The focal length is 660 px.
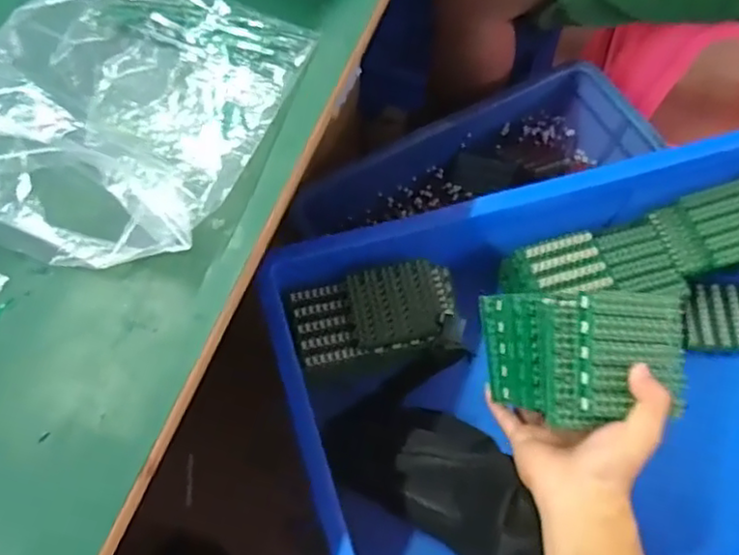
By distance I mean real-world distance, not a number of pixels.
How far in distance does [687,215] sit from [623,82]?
37.4 centimetres

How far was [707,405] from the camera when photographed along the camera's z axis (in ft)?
2.575

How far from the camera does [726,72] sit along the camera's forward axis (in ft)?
4.735

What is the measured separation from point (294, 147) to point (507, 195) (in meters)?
0.359

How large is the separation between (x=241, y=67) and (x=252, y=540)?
2.434 feet

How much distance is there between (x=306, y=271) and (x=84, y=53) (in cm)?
30.7

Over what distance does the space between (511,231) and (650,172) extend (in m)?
0.162

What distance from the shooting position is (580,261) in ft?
2.395

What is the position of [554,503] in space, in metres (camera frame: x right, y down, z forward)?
(0.126, 0.156, 0.464)

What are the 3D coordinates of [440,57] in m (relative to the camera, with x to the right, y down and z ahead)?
(0.097, -0.306, 0.956)

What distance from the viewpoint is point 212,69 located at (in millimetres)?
435

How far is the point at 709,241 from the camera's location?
0.749m

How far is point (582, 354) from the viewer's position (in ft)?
1.577

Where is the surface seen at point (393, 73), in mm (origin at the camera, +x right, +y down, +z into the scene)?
(37, -344, 1152)

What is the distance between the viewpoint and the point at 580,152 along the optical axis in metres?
0.991

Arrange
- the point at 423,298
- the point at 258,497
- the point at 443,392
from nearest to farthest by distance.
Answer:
the point at 423,298
the point at 443,392
the point at 258,497

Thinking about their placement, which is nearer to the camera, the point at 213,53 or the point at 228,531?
the point at 213,53

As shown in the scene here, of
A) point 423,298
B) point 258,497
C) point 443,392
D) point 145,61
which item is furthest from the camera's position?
point 258,497

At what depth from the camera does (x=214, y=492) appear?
100.5cm

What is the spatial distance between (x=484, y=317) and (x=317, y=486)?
202mm

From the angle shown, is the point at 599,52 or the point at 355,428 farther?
the point at 599,52

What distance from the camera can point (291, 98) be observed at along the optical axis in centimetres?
42.1

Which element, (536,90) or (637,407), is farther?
(536,90)
